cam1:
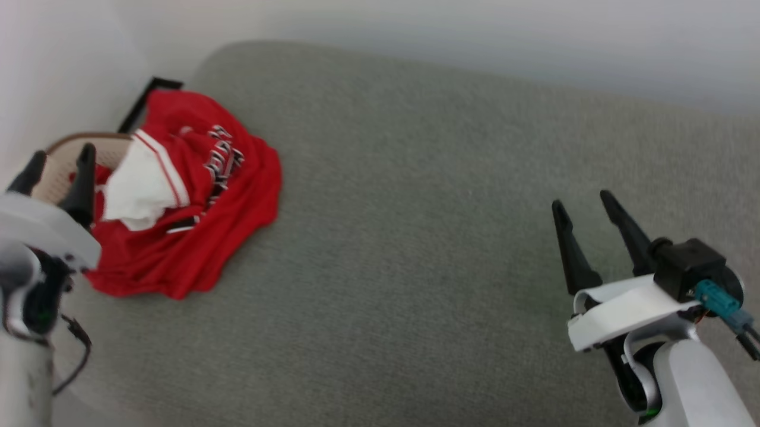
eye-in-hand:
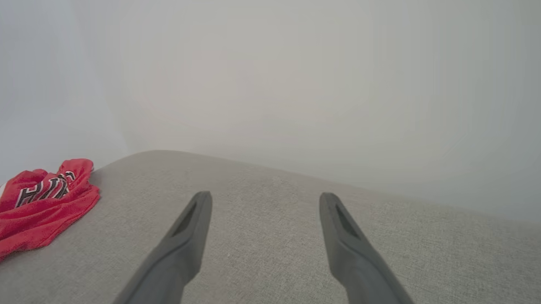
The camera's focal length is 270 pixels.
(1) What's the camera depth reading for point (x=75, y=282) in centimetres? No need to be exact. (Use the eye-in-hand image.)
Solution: About 26 cm from the camera.
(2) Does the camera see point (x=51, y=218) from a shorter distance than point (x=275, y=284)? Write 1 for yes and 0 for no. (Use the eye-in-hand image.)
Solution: 0
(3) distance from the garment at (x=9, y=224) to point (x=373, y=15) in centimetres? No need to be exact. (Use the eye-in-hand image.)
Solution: The distance is about 54 cm.
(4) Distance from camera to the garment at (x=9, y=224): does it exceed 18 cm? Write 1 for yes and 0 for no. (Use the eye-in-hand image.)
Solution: 1
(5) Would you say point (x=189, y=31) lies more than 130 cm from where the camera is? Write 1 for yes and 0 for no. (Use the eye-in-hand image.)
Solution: 0
